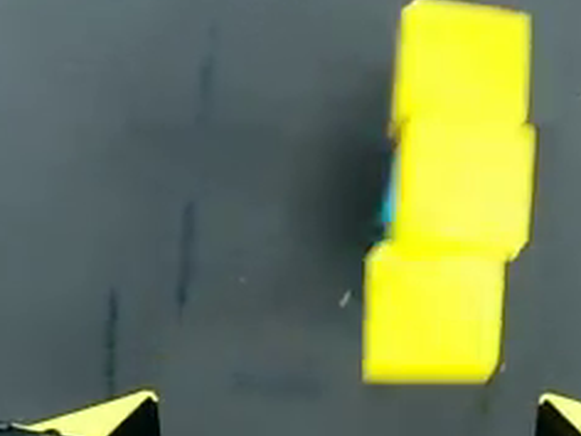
- Please check if the yellow cubes's width goes beyond 16 mm. (yes/no)
- yes
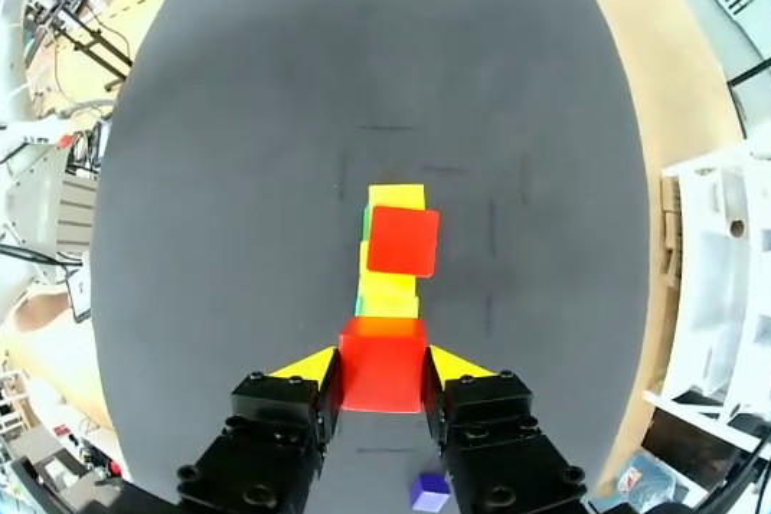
- Please check if the stacked red cube's width goes beyond 10 mm. (yes/no)
- yes
